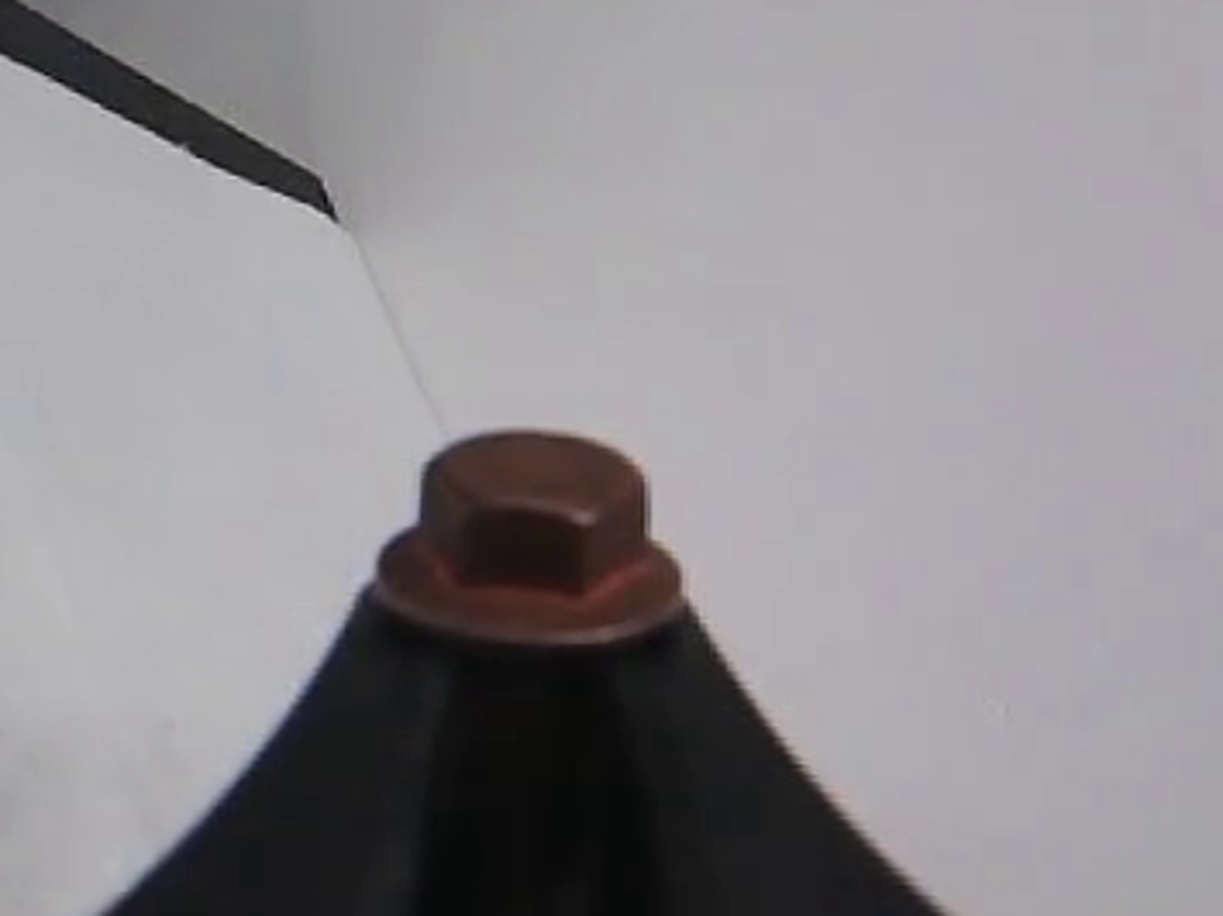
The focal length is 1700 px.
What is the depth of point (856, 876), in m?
0.08
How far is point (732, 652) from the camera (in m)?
0.78
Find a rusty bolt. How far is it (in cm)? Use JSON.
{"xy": [528, 549], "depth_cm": 10.8}
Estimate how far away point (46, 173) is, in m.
0.66
